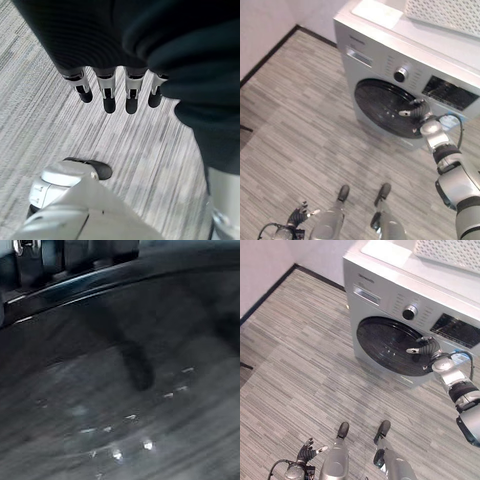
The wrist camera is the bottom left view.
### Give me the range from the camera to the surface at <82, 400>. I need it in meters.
Roughly 0.16 meters.

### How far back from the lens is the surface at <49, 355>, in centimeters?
Estimated at 13 centimeters.

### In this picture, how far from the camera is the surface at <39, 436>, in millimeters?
I'd estimate 171 millimeters.

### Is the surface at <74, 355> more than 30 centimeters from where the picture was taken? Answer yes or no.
No.

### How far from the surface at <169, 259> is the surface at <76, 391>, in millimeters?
Straight line: 69 millimeters.

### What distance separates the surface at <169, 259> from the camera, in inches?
Its depth is about 5 inches.

